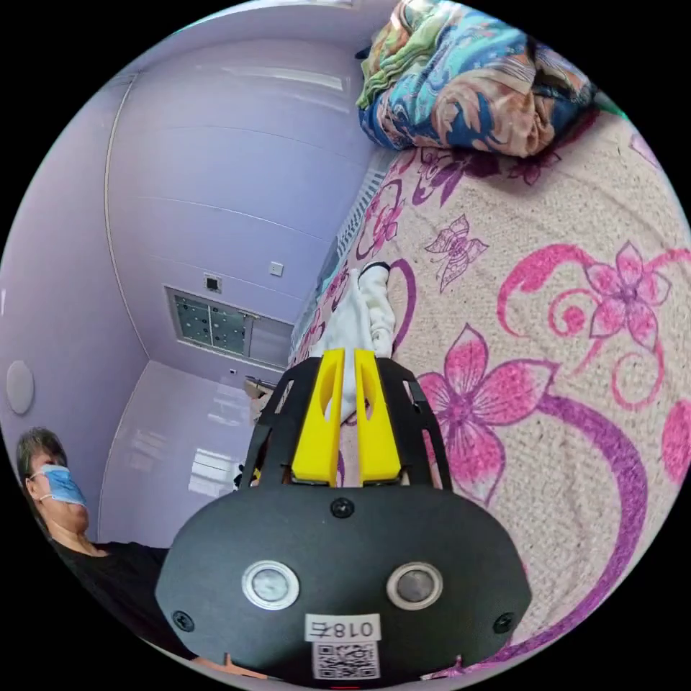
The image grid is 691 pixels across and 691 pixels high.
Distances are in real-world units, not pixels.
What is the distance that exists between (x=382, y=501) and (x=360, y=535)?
1.1 cm

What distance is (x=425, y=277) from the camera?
216mm

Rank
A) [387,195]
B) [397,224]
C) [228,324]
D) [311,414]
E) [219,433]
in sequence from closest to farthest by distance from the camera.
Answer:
1. [311,414]
2. [397,224]
3. [387,195]
4. [228,324]
5. [219,433]

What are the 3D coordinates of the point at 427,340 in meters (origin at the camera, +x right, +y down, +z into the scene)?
(0.078, -0.013, 0.190)

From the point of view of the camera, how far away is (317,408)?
8.1 centimetres

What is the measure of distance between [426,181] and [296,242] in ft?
3.636

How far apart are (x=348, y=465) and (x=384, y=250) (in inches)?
14.40

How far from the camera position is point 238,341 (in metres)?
1.927

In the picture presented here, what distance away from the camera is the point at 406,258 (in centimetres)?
26.7

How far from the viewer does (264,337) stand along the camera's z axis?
186.2cm

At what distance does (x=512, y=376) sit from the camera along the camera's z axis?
3.94 inches

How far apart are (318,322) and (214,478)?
241.1cm

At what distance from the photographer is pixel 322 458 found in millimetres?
63

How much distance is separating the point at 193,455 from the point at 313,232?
2.671 metres

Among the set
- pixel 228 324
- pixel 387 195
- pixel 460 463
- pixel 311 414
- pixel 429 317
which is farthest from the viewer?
pixel 228 324

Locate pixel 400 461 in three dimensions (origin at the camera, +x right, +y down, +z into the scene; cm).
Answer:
(1.8, 3.6, 6.1)

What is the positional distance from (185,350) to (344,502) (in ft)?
9.125

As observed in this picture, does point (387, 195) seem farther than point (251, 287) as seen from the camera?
No

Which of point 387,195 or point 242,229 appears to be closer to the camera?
point 387,195

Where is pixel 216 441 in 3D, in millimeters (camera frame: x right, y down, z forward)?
(-1646, 1098, 2088)

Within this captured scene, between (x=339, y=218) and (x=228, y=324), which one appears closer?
(x=339, y=218)

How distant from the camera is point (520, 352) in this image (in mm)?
98

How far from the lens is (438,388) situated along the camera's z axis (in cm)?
15.6
